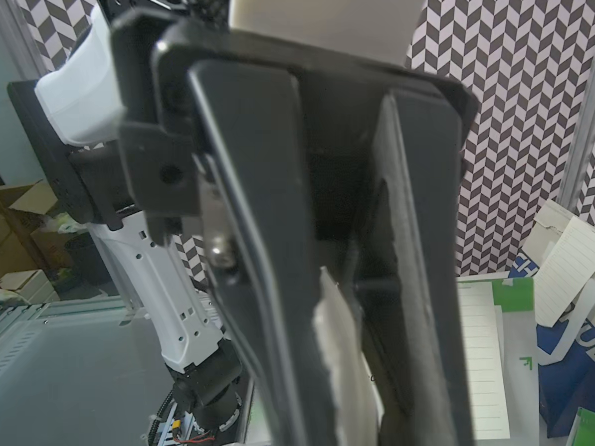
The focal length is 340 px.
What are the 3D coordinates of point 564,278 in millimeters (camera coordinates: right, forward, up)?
(353, 389, -68)

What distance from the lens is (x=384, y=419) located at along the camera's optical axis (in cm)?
6.5

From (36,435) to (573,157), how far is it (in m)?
1.098

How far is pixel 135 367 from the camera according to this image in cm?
67.7

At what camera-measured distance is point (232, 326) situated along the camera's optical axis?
6.7 cm

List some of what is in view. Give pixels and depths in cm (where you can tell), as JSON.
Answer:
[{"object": "blue-and-white bag", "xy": [590, 368], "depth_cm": 34.4}, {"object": "lined slip", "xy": [482, 357]}]

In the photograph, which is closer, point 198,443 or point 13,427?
point 198,443

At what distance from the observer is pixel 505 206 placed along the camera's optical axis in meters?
0.711

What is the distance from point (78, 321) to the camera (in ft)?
2.661

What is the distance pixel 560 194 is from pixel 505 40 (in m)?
0.360

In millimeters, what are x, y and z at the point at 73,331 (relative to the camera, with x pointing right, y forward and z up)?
(-462, 788, -216)

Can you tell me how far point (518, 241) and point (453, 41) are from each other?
469 millimetres

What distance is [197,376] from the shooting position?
478 millimetres

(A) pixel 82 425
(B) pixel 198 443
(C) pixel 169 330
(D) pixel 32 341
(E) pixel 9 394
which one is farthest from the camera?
(D) pixel 32 341

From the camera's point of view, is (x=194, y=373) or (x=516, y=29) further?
(x=516, y=29)

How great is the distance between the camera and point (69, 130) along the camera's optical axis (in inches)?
13.61

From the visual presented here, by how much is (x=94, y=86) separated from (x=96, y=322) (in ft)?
2.128

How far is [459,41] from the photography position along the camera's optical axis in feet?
1.874
